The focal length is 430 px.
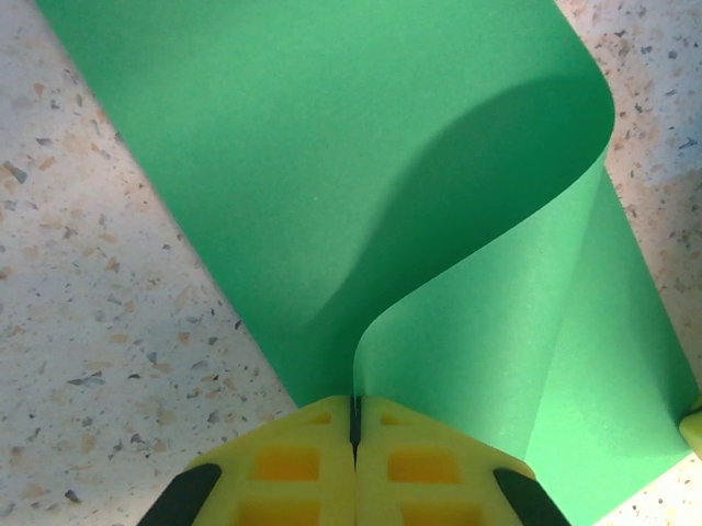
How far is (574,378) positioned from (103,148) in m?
0.123

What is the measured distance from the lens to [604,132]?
0.102 m

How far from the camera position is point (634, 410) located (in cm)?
11.5

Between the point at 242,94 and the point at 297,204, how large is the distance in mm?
25

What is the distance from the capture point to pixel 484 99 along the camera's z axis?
0.098 meters

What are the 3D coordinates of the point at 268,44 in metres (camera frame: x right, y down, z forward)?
(-0.017, -0.045, 0.087)

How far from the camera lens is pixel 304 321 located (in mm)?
95

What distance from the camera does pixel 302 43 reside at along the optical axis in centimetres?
8.9

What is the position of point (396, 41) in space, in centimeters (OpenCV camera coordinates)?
(1.0, -4.8, 9.2)

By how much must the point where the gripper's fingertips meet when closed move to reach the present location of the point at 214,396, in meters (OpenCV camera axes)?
(-0.031, -0.005, 0.001)

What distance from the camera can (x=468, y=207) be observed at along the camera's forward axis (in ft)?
0.329

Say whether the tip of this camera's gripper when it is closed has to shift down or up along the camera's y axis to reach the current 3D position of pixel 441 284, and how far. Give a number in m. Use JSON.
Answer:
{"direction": "up", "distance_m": 0.029}

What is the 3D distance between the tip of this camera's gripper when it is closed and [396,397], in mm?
11

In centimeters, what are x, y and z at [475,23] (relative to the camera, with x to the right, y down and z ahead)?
(2.8, -5.4, 9.5)

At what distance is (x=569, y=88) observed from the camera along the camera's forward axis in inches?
3.95

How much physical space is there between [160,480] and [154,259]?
0.049 meters

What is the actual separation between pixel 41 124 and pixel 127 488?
78 mm

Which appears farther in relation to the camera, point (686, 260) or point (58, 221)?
point (686, 260)

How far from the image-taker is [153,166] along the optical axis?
0.283 ft

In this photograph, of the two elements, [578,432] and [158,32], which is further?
[578,432]

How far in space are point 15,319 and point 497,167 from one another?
0.356 feet

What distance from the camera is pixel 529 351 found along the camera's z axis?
101 millimetres

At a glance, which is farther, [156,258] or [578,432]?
[578,432]

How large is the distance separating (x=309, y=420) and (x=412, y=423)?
0.061 ft

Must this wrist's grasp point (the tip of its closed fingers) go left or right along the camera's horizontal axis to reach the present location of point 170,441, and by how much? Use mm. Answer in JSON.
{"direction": "left", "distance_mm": 41}
